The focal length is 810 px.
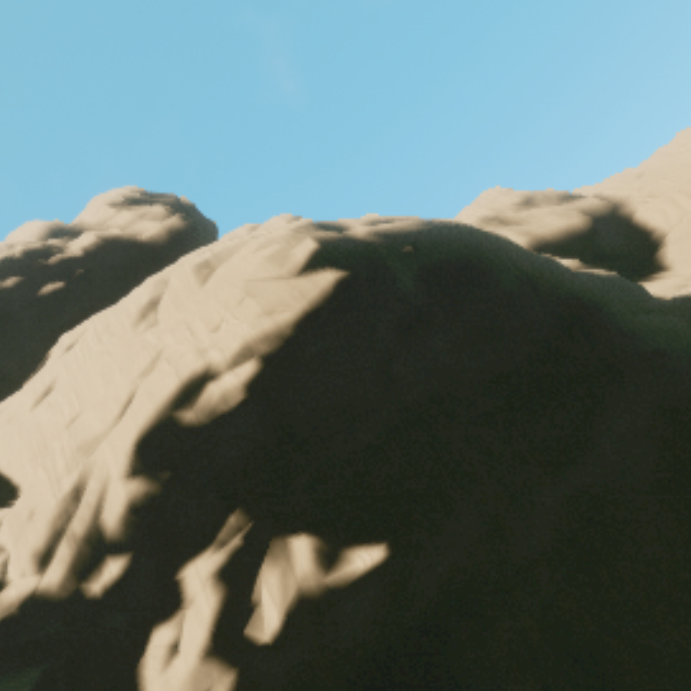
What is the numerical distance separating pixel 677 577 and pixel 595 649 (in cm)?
593

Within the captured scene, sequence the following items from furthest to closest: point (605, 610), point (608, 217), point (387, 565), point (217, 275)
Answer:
point (608, 217), point (217, 275), point (605, 610), point (387, 565)

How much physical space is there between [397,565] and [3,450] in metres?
23.0

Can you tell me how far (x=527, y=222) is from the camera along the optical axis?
81.4 meters

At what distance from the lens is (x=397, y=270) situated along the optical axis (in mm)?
45502

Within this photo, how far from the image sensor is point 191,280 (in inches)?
1755

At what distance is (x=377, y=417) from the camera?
129ft

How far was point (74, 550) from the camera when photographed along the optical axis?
35392 millimetres

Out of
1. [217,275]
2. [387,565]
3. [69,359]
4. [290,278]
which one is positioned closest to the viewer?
[387,565]

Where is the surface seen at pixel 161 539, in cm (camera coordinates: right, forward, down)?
(-785, 3519, 773)

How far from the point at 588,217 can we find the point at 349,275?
4654 cm

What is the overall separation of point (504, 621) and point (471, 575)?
2.04 m

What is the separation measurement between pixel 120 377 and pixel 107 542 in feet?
31.2

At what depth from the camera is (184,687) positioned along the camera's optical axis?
31939 millimetres

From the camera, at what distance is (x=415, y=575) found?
112ft

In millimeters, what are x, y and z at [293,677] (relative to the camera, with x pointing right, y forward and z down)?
(-2235, 33049, 11787)

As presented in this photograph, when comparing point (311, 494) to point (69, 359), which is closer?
point (311, 494)

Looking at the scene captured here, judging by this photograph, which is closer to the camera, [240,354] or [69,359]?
[240,354]

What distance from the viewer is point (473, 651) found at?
3292cm

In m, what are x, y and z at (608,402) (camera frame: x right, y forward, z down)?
(12.59, 43.43, 2.29)

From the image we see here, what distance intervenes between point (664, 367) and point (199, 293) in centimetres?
2528

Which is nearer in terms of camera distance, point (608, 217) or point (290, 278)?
point (290, 278)

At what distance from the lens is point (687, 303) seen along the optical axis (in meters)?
56.8
